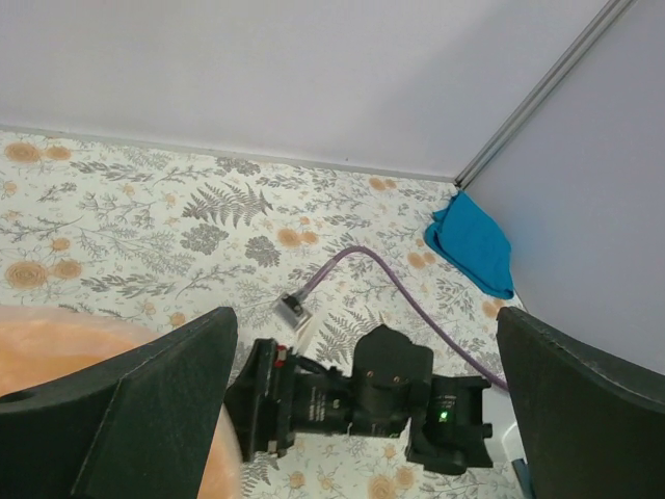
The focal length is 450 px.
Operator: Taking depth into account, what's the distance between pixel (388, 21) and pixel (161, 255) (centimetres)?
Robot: Around 50.5 cm, point to point.
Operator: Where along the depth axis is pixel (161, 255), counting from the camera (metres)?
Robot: I'd say 0.646 m.
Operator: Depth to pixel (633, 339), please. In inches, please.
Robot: It's 31.6 in away.
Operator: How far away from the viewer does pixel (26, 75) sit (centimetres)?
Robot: Pixel (26, 75) sits about 62.8 cm away.
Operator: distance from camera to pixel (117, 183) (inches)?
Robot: 27.1 in or so.
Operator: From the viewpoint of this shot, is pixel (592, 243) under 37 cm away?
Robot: No.
